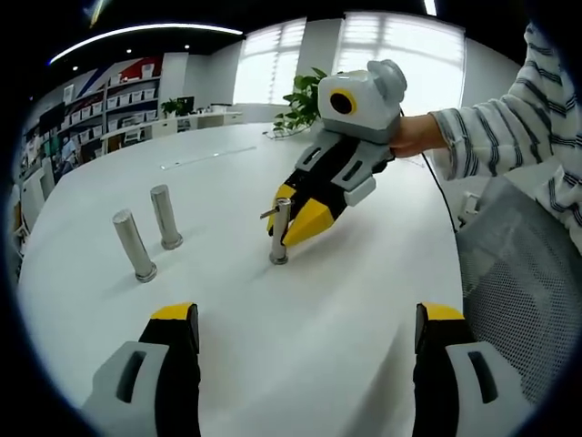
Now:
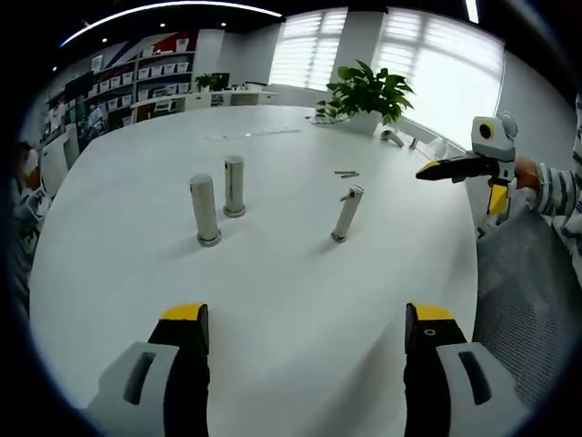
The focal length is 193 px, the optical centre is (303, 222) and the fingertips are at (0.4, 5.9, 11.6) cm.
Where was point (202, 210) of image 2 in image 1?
[132, 248]
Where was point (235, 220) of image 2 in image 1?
[173, 252]
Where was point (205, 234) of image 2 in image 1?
[139, 271]
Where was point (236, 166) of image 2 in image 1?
[160, 196]
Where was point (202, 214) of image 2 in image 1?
[133, 252]
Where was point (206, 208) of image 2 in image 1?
[135, 246]
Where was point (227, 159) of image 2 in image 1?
[152, 191]
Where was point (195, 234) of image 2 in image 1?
[133, 270]
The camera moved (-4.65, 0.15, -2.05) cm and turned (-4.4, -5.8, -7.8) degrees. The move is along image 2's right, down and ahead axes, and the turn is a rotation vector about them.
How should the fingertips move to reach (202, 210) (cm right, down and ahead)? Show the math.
Match in image 1: (132, 248)
Lens distortion: too large to triangulate
Depth ≈ 14.4 cm
Right of the camera ≈ -8.4 cm
Down from the camera ≈ -1.0 cm
From the fingertips = (right, down, depth) - fingertips = (-8.4, -1.0, 14.4) - (0.4, 5.9, 11.6) = (-8.8, -6.9, 2.8) cm
Would closing now pinch that exact spot? no
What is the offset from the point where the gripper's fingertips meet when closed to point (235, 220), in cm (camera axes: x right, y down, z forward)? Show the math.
Match in image 1: (173, 252)
Lens distortion: too large to triangulate
Depth ≈ 20.0 cm
Right of the camera ≈ -7.3 cm
Down from the camera ≈ -0.1 cm
From the fingertips = (right, down, depth) - fingertips = (-7.3, -0.1, 20.0) - (0.4, 5.9, 11.6) = (-7.7, -6.0, 8.4) cm
Would closing now pinch that exact spot? no
